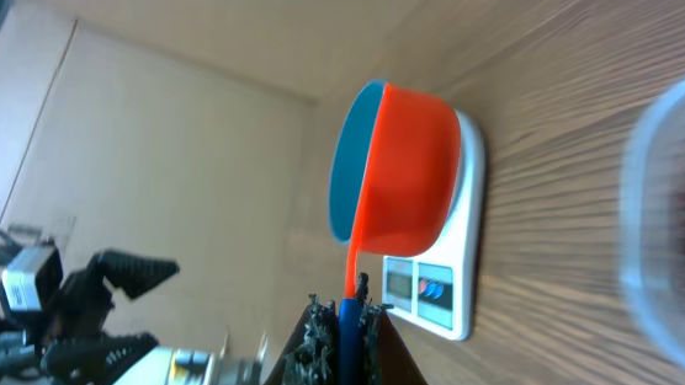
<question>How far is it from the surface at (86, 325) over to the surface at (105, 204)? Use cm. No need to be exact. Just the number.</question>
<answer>72</answer>
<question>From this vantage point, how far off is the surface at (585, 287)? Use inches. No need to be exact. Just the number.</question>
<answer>10</answer>
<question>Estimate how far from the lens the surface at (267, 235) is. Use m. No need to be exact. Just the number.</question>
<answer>1.19</answer>
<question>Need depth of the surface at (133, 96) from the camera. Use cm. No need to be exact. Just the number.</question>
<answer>103</answer>
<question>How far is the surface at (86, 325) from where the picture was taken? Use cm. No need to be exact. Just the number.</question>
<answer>40</answer>
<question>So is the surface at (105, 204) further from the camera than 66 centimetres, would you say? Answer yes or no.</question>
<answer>yes</answer>
